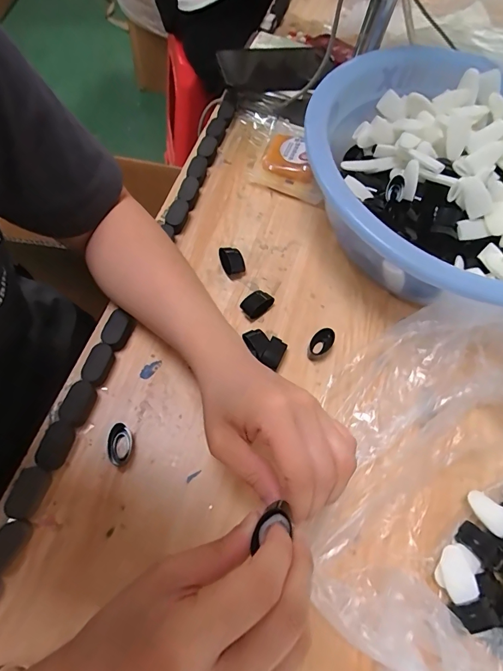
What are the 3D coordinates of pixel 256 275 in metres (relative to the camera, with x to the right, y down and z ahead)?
(0.006, -0.066, 0.425)

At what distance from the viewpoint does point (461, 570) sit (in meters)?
0.301

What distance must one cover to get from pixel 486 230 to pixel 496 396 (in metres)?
0.189

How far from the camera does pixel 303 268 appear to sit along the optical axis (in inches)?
17.34

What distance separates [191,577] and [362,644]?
0.525ft

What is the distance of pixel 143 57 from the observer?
1.456 meters

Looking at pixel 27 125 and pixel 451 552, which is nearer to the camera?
pixel 27 125

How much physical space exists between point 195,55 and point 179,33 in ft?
0.238

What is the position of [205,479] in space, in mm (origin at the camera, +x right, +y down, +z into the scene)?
(-39, 122, 327)

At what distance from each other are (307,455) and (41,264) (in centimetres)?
48.1

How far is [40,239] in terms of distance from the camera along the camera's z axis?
0.543 meters

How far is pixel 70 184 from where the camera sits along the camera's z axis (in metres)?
0.302

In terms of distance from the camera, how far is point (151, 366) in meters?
0.366

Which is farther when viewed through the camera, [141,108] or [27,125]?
[141,108]

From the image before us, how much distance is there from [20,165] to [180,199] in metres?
0.193

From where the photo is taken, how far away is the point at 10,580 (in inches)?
11.07

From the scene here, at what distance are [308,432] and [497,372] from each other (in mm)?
250

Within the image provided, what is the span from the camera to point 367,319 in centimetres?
42.1

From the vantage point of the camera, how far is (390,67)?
448 mm

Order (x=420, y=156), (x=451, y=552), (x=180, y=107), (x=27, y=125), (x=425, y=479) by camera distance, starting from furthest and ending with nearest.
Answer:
(x=180, y=107) → (x=420, y=156) → (x=425, y=479) → (x=451, y=552) → (x=27, y=125)

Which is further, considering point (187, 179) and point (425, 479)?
point (187, 179)

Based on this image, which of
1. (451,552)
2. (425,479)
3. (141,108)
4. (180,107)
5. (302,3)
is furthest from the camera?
(141,108)

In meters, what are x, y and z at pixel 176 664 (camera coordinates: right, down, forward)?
(-0.027, 0.119, 0.140)
